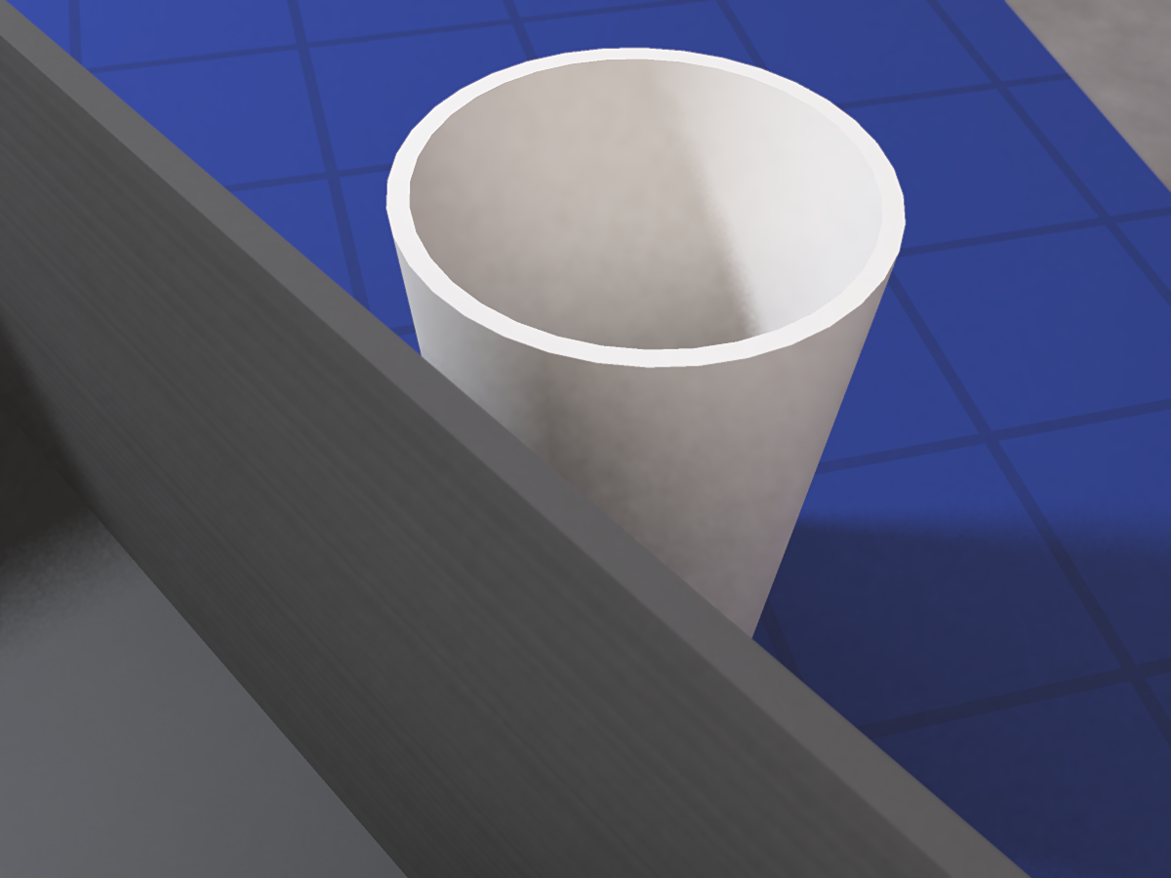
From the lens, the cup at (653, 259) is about 240 millimeters away.
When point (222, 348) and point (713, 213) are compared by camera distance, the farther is point (713, 213).
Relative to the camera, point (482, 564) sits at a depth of 141 millimeters.
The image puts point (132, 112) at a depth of 165 millimeters.
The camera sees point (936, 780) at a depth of 244 millimeters.
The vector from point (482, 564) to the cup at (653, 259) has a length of 110 millimeters.
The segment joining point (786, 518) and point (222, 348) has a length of 90 millimeters.
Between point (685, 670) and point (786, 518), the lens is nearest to point (685, 670).
